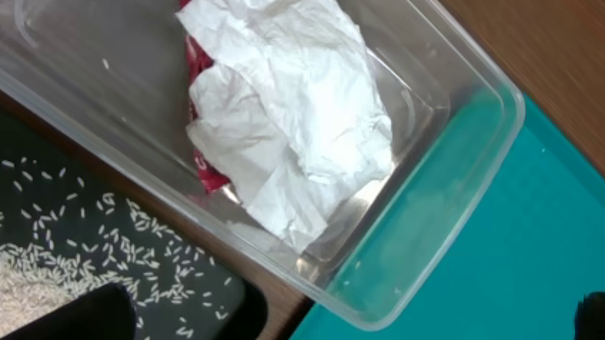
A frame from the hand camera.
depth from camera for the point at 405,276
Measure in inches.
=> 11.7 inches.
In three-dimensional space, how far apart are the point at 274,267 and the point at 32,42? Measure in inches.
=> 8.3 inches.
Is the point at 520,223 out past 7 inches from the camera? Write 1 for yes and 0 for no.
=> 1
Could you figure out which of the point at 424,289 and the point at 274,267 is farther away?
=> The point at 424,289.
